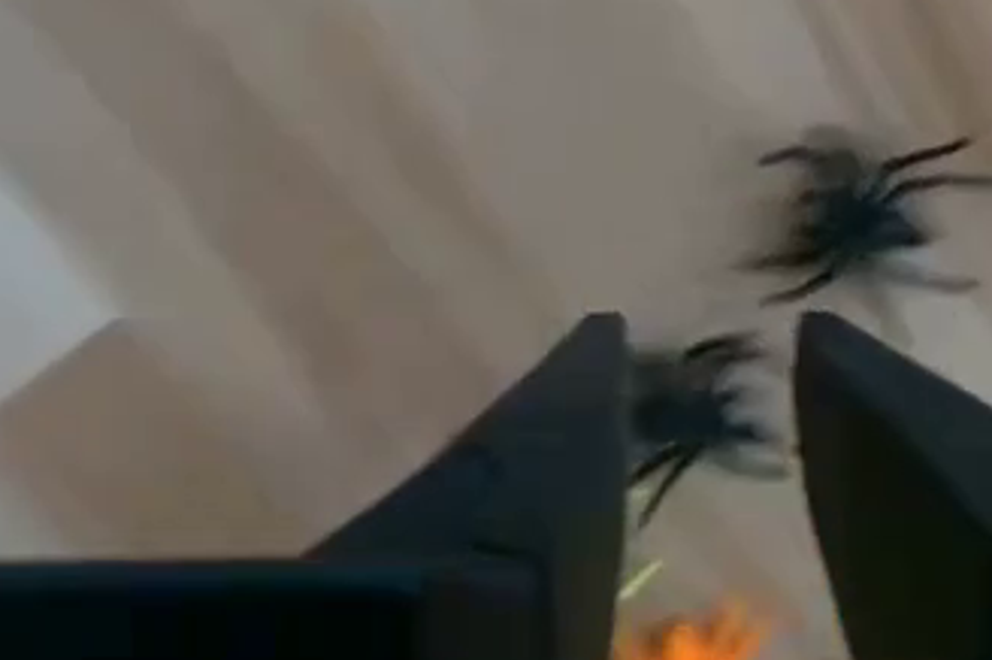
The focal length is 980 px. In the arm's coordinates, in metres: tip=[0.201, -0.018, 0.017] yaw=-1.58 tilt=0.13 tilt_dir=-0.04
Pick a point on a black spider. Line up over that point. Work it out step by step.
Black spider: pixel (851, 225)
Going straight down, the gripper lands at: (707, 266)
Offset right in the picture ≈ 0.021 m
Offset up in the picture ≈ 0.006 m
Picture right, in the arm's axes = (cos(yaw), sin(yaw)) = (cos(-1.58), sin(-1.58)) = (-0.009, -1.000)
Picture up, in the arm's axes = (-sin(yaw), cos(yaw)) = (1.000, -0.009)
Move = offset right * picture right + offset up * picture up = 0.021 * (-0.009, -1.000) + 0.006 * (1.000, -0.009) = (0.006, -0.021) m
New position = tip + move = (0.201, -0.018) + (0.006, -0.021) = (0.207, -0.039) m
Length of the move = sqrt(0.006^2 + (-0.021)^2) = 0.022 m
Lined up already (within 0.02 m)? 0.022 >= 0.02, so no
